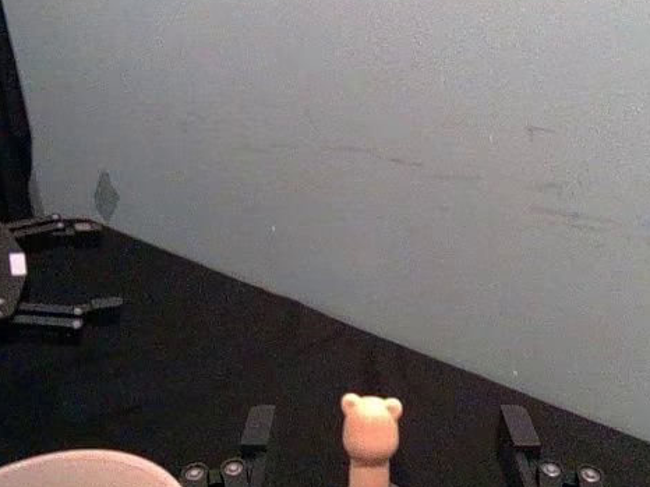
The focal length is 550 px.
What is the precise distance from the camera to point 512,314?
0.453m

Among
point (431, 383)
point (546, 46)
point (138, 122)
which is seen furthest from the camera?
point (138, 122)

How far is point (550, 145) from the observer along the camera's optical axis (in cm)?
39.8

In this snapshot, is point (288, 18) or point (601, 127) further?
point (288, 18)

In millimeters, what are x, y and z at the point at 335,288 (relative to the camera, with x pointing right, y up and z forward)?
(12, -47, 577)

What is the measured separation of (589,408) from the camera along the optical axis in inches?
16.86

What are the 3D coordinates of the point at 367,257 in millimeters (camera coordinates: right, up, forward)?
(42, -14, 538)

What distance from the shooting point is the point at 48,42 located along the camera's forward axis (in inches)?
32.07

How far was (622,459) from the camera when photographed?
375 millimetres

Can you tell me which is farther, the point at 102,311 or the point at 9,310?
the point at 102,311

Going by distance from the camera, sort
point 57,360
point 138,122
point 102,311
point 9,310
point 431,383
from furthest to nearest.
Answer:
point 138,122
point 57,360
point 431,383
point 102,311
point 9,310

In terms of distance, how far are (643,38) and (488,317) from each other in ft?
0.797

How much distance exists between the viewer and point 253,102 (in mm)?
585

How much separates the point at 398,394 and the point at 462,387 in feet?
0.185

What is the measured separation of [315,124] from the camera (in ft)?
1.765

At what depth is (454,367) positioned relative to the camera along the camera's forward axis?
0.485 metres

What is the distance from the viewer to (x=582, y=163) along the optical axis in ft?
1.268

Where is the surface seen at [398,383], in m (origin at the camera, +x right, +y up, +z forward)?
(0.063, -0.119, 0.463)

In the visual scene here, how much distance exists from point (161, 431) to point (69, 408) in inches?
3.25

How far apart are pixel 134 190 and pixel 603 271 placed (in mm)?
608

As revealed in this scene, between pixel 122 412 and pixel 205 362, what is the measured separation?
0.279 ft

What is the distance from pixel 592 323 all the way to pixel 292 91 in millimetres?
347
